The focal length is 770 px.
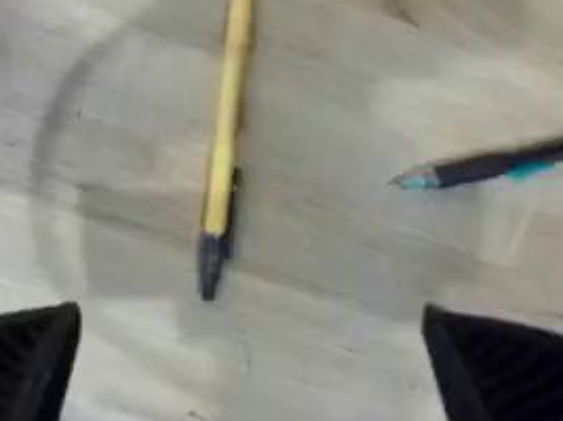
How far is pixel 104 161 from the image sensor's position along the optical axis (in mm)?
357

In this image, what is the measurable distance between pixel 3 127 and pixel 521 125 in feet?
0.804

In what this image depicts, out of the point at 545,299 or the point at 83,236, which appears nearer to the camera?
the point at 83,236

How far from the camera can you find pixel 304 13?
0.357m

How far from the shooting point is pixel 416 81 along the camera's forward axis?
371 mm

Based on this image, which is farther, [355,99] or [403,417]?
[403,417]

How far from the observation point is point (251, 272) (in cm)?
37.9

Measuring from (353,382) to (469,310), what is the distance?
70 millimetres

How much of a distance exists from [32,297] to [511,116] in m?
0.247

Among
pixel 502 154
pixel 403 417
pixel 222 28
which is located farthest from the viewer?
pixel 403 417

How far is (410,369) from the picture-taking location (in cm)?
40.2

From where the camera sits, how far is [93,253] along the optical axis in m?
0.365

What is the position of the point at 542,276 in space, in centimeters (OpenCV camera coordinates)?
(13.3, 3.4, 40.1)

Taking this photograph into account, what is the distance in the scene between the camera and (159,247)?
0.370 meters

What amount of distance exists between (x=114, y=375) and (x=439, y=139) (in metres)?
0.198

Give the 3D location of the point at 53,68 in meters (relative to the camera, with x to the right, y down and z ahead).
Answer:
(-0.103, -0.064, 0.346)

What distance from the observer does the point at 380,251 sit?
386mm

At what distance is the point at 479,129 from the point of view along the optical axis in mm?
380

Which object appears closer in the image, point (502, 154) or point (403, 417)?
point (502, 154)

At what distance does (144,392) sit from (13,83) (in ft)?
0.535

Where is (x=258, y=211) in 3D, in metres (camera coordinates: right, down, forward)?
(-0.012, 0.001, 0.373)

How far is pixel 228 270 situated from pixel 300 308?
0.042m

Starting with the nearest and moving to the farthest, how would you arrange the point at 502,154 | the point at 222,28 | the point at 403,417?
the point at 222,28
the point at 502,154
the point at 403,417
